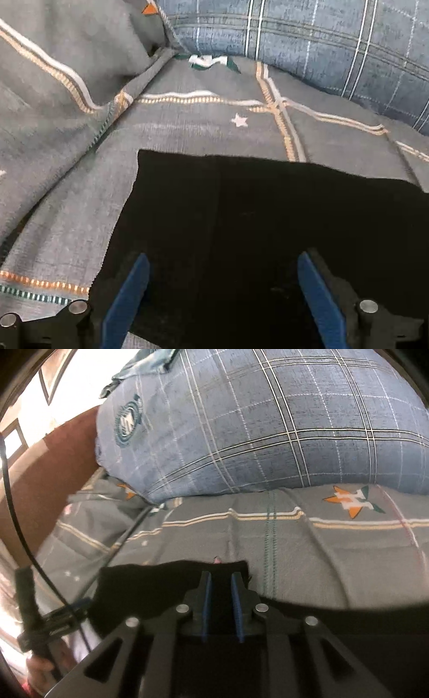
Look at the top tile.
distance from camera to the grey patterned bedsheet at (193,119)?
About 24.8 centimeters from the camera.
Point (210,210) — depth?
Approximately 14.8 centimeters.
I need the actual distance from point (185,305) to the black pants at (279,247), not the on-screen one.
It's about 5.8 centimeters.
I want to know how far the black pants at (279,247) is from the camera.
Maybe 13.6 centimeters.
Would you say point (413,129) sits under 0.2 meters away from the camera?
no
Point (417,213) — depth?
About 15.6 centimeters.
